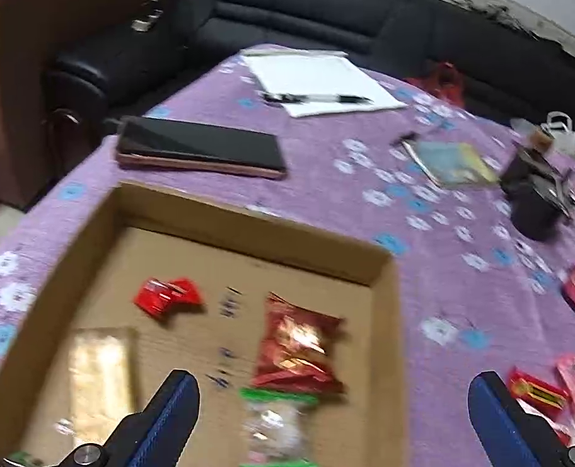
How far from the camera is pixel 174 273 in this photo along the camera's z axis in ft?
0.841

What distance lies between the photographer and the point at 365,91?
53.2 cm

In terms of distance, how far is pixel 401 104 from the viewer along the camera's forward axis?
0.530 metres

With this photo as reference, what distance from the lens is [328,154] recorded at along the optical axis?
0.404 meters

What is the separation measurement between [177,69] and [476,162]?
1182mm

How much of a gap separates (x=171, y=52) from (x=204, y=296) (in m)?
1.285

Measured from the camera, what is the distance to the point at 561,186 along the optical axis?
0.362 metres

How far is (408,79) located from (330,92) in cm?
74.7

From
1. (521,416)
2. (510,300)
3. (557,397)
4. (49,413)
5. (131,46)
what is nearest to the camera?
(521,416)

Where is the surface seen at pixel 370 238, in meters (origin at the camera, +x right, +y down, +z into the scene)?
(0.069, 0.004, 0.319)

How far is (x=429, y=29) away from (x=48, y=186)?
1519mm

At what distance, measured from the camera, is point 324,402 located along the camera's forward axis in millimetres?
210

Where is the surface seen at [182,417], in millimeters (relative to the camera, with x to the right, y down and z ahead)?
(-31, 51, 98)

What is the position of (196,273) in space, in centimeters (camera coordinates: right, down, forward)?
(-6.3, 2.7, 26.0)

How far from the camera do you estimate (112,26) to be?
118.4 cm

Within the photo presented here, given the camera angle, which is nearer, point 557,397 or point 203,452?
point 203,452

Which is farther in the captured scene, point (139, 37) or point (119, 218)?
point (139, 37)

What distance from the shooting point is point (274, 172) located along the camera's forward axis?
1.150ft

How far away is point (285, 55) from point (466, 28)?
3.331ft

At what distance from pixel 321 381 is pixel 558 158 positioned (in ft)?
1.954

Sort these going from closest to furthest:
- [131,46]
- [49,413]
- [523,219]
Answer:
1. [49,413]
2. [523,219]
3. [131,46]

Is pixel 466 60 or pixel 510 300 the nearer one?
pixel 510 300

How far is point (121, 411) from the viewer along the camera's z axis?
17.2 cm
